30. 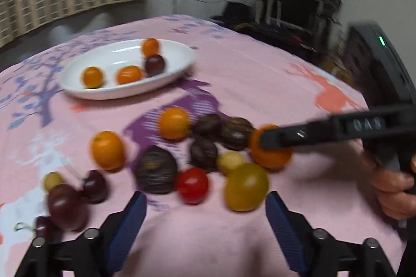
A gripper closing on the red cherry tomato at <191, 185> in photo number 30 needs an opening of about 3 centimetres.
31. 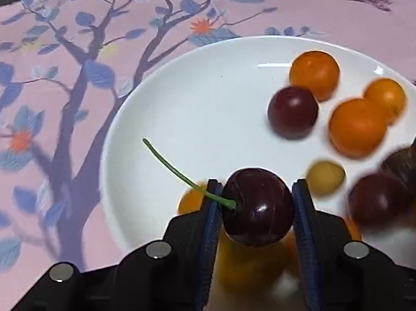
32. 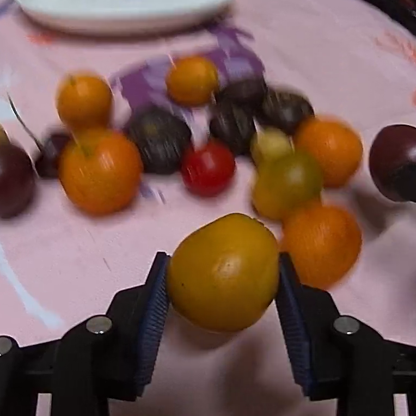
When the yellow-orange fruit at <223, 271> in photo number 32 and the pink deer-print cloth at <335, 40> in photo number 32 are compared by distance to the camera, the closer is the yellow-orange fruit.
